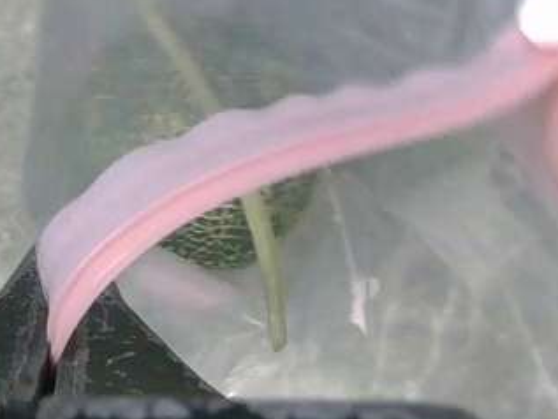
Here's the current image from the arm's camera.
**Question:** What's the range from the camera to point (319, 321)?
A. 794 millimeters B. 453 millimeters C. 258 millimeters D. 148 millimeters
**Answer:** B. 453 millimeters

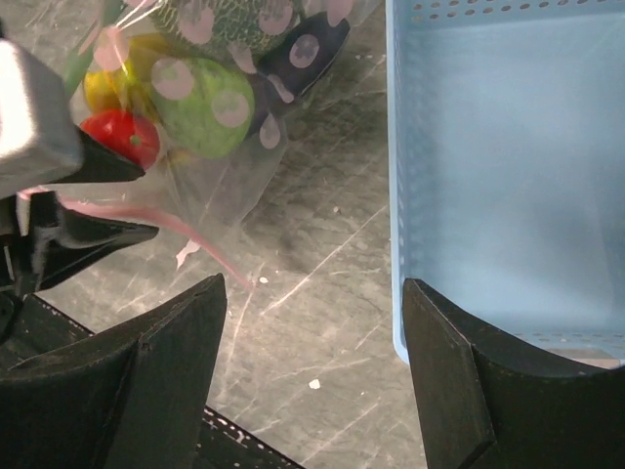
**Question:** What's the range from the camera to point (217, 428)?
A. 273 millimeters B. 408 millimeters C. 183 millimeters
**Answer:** B. 408 millimeters

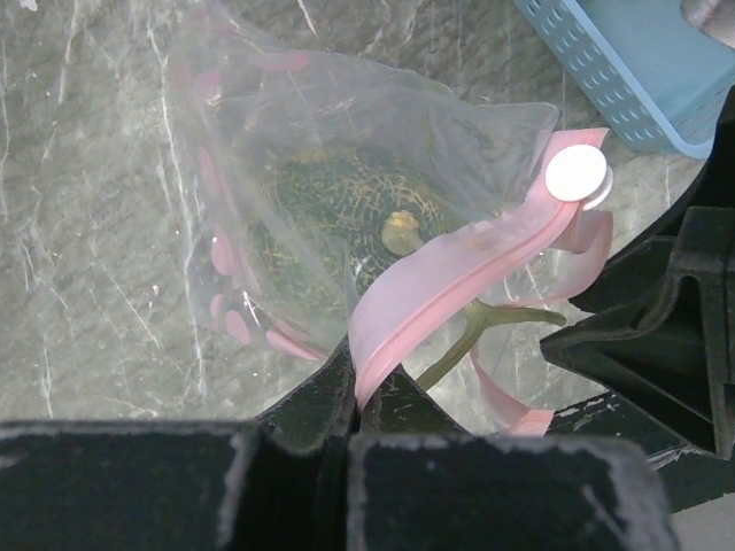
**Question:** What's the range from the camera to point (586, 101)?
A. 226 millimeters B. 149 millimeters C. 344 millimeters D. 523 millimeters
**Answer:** C. 344 millimeters

